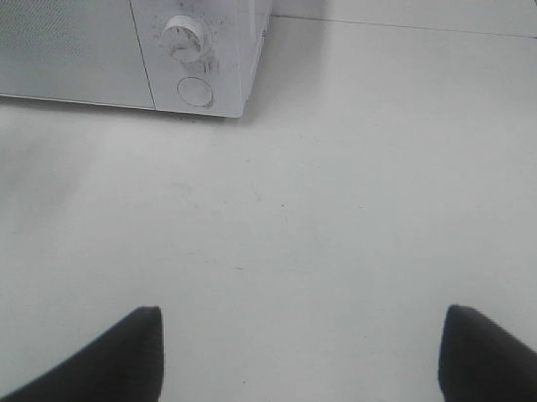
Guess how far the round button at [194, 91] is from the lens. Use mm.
496 millimetres
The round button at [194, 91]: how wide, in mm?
34 millimetres
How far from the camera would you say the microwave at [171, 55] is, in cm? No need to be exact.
47 centimetres
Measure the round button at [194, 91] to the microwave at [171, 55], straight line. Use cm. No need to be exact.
4 centimetres
